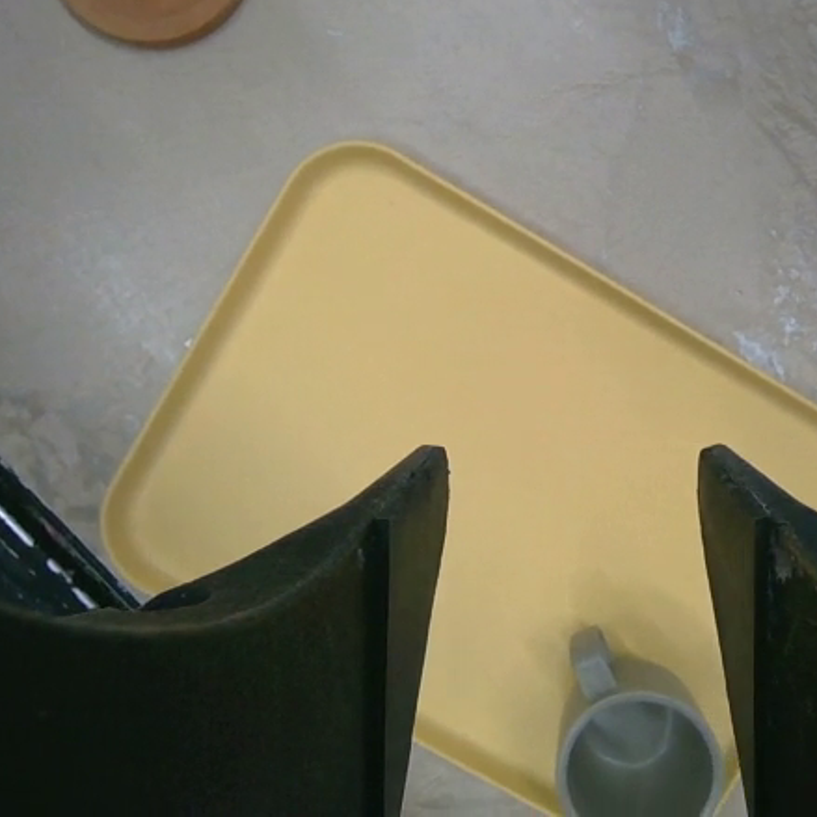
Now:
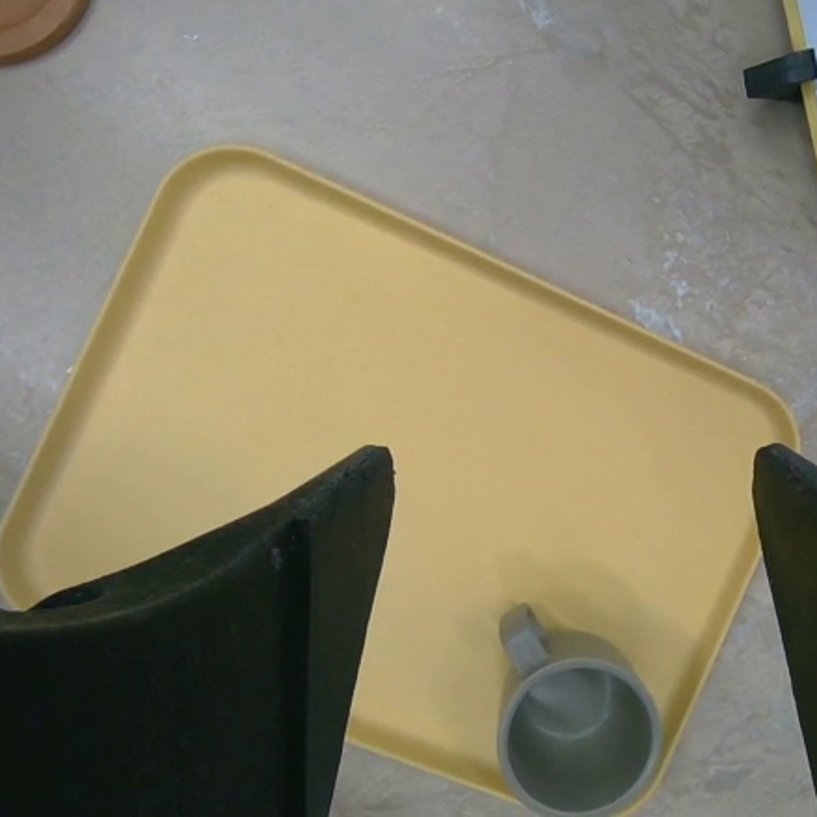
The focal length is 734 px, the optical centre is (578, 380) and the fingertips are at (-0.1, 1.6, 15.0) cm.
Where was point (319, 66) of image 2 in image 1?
[453, 70]
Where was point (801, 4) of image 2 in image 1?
out of view
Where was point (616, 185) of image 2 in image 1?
[735, 214]
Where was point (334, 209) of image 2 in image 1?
[452, 212]
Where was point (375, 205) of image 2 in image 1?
[491, 212]
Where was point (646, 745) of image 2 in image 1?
[706, 789]
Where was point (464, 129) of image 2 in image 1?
[588, 144]
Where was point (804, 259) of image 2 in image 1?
out of view
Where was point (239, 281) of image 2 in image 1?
[353, 274]
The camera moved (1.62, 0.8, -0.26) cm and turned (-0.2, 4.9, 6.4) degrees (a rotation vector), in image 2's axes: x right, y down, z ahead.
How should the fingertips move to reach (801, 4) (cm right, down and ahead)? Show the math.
Match in image 1: out of view, so can't triangulate
Estimated depth ≈ 32.0 cm
Right of the camera ≈ 9.8 cm
Down from the camera ≈ -16.6 cm
From the fingertips = (right, down, depth) - fingertips = (9.8, -16.6, 32.0) - (-0.1, 1.6, 15.0) = (9.9, -18.2, 17.0) cm
Between the fingers? no
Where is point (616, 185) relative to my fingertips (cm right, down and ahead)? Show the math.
Match in image 1: (735, 214)
Lens distortion: small
With the camera's turn undone = (735, 214) rotated by (0.2, -4.9, -6.4) degrees = (651, 201)
Disparity in x = 651 - 616 = 35 px
Pixels from centre = 651 - 578 = 73 px
Depth = (focal length × move right - pixels from centre × move ahead) / disparity = (734 × 1.62 - 73 × (-0.26)) / 35 = (1189.08 - (-18.98)) / 35 = 1208.06 / 35 = 34.5 cm
Right of the camera = (x - centre x) × depth / focal length = (616 - 578) × 34.5 / 734 = 1.8 cm
Down from the camera = (y - centre y) × depth / focal length = (185 - 380) × 34.5 / 734 = -9.2 cm
From the fingertips = (right, down, depth) - fingertips = (1.8, -9.2, 34.5) - (-0.1, 1.6, 15.0) = (1.9, -10.8, 19.5) cm
Between the fingers? no
